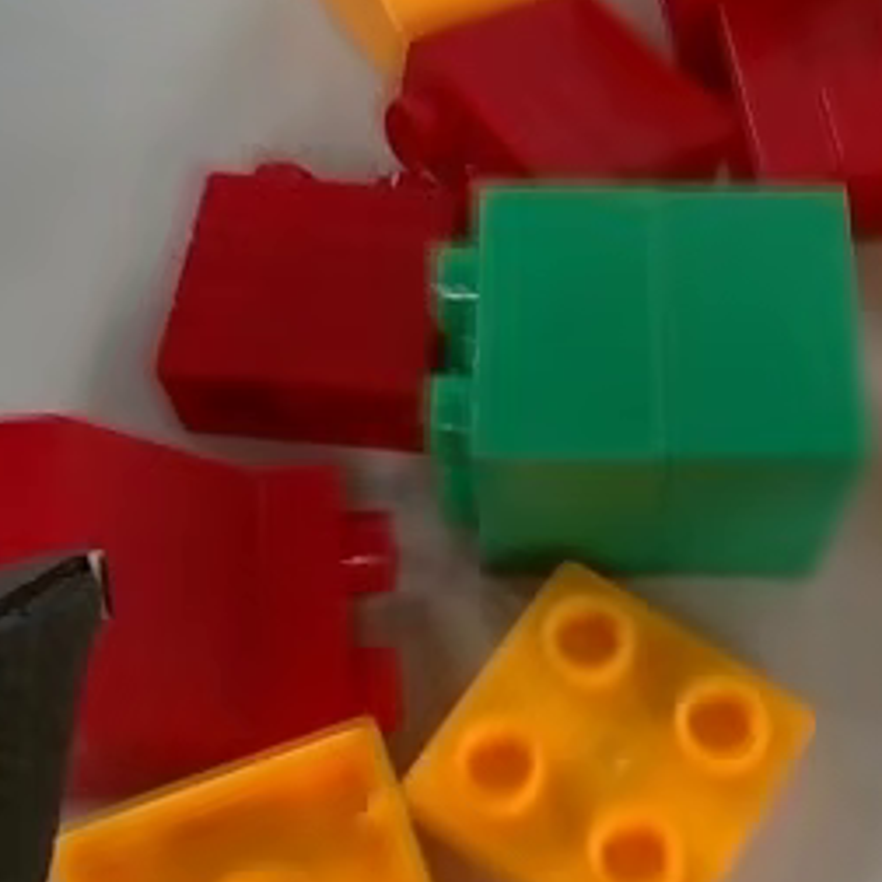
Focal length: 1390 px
> teleop here, will the green block fit between the pads at 0.02 m open? Reply YES or NO.
NO
